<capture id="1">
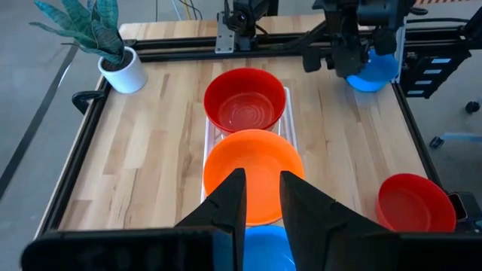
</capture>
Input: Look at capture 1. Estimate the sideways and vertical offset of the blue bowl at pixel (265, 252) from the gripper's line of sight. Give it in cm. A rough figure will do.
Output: right by 1 and down by 16
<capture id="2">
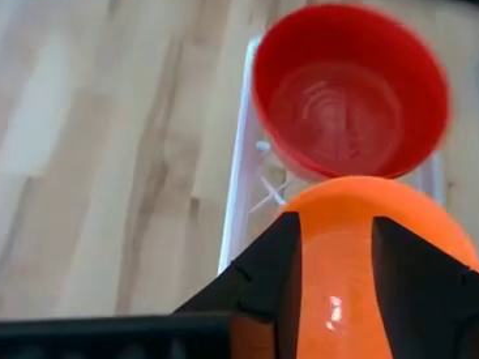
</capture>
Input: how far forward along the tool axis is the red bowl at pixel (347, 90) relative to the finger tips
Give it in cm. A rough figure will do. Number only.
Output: 20
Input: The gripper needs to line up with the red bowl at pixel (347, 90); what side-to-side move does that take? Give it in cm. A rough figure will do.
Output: right by 2
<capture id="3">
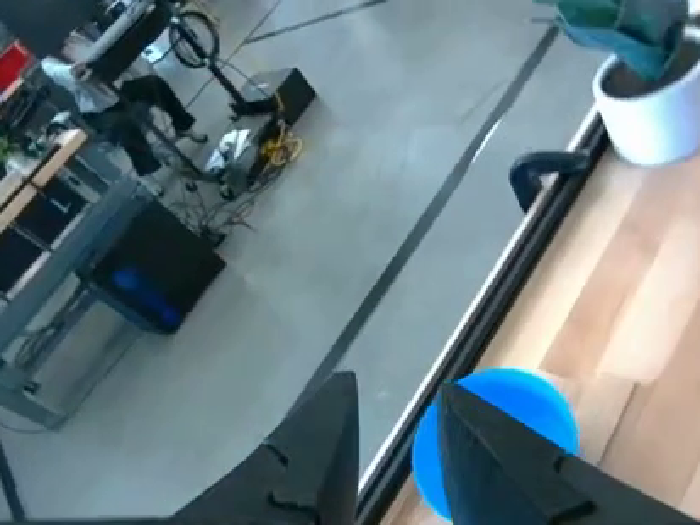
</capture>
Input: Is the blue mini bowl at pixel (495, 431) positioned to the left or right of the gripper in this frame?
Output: right
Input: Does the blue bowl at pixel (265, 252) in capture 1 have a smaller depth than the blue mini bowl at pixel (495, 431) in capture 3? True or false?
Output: False.
